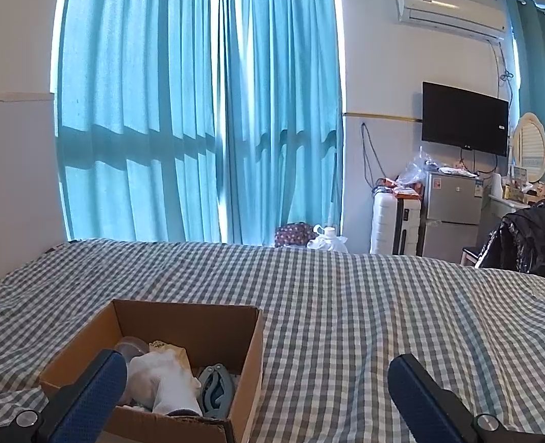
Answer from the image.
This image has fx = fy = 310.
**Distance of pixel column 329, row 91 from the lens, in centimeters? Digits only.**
223.0

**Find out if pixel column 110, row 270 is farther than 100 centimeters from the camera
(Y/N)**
N

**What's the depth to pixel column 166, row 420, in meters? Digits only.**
0.211

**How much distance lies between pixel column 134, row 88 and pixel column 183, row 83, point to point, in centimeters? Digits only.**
47.9

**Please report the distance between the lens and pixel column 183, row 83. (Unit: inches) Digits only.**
66.9

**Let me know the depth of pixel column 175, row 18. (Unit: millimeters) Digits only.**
1498

